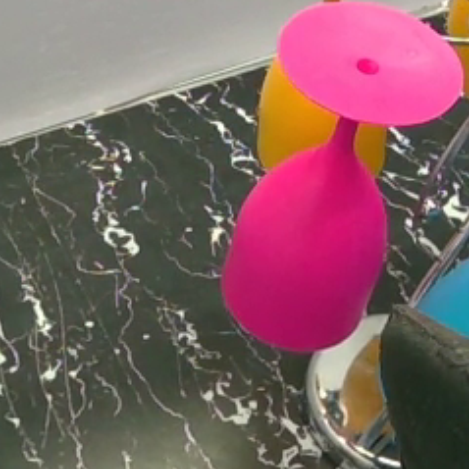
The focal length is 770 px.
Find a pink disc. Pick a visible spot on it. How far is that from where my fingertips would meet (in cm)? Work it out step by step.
Where the fingertips would meet: at (155, 317), depth ≈ 14.9 cm
Pink disc: at (367, 61), depth ≈ 31.3 cm
Ahead = object depth - fingertip depth = 31.3 - 14.9 = 16.4 cm
Right of the fingertips ≈ 8.5 cm
Down from the fingertips ≈ -8.3 cm
Distance = √(ahead² + right² + down²) = √(16.4² + 8.5² + (-8.3)²) = 20.3 cm
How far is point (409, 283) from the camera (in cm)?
65.7
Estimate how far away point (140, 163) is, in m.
0.772
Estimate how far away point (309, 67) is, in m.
0.304
